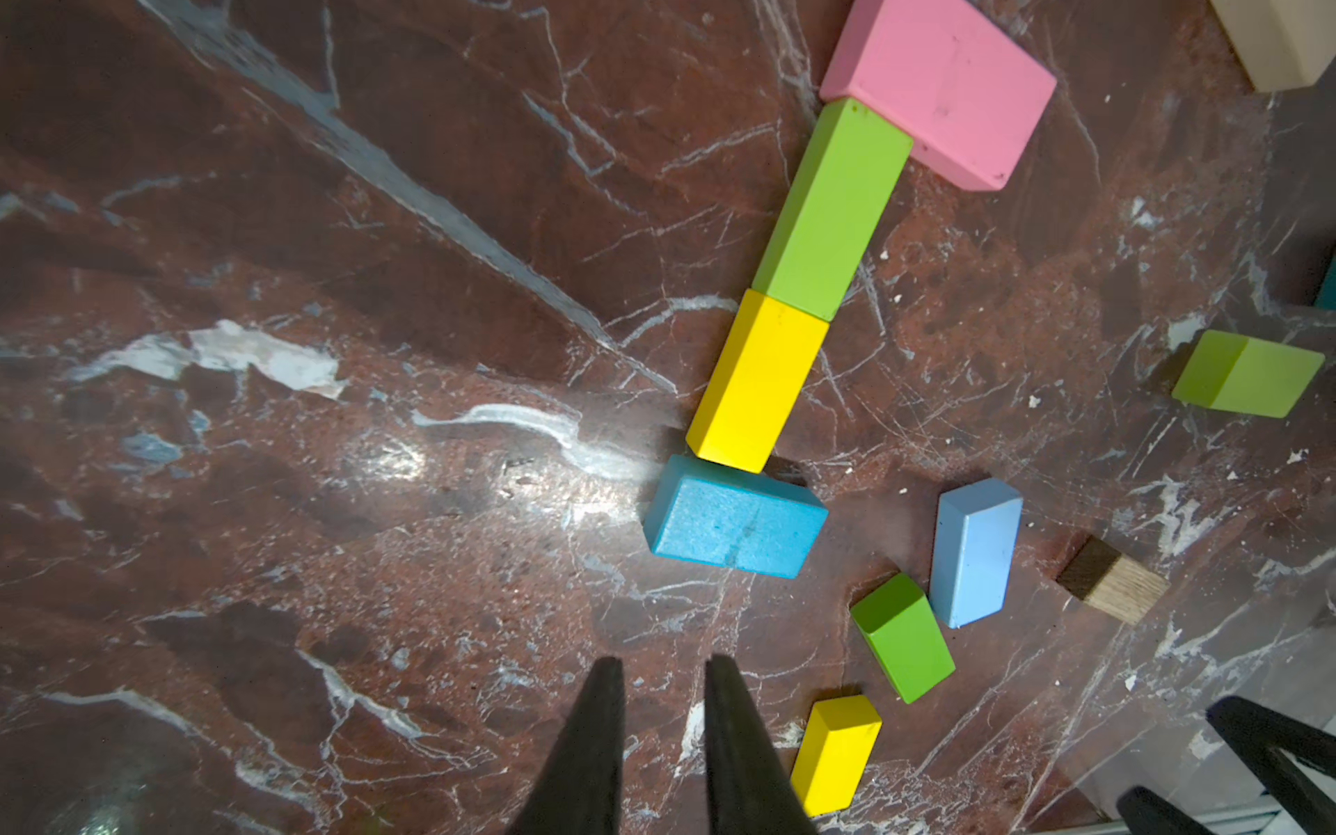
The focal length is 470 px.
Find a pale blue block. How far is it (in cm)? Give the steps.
Location: (726, 517)
Endpoints: (723, 566), (748, 473)
Apparent span = sqrt((748 - 723)**2 + (566 - 473)**2) = 96 px
Physical span ~ 3.2 cm
Depth = focal length * physical span / apparent span = 470 * 3.2 / 96 = 15.7 cm
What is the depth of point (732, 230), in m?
0.137
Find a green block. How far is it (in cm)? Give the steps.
Location: (856, 154)
Endpoints: (791, 189), (875, 225)
Apparent span = sqrt((875 - 791)**2 + (225 - 189)**2) = 91 px
Physical span ~ 2.6 cm
Depth = focal length * physical span / apparent span = 470 * 2.6 / 91 = 13.4 cm
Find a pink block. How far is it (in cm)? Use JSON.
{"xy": [925, 62], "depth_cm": 12.0}
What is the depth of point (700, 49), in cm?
11.8
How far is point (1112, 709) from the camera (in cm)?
32.4
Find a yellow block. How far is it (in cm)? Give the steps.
Location: (772, 346)
Endpoints: (721, 463), (788, 305)
Apparent span = sqrt((788 - 721)**2 + (463 - 305)**2) = 172 px
Physical span ~ 5.0 cm
Depth = focal length * physical span / apparent span = 470 * 5.0 / 172 = 13.7 cm
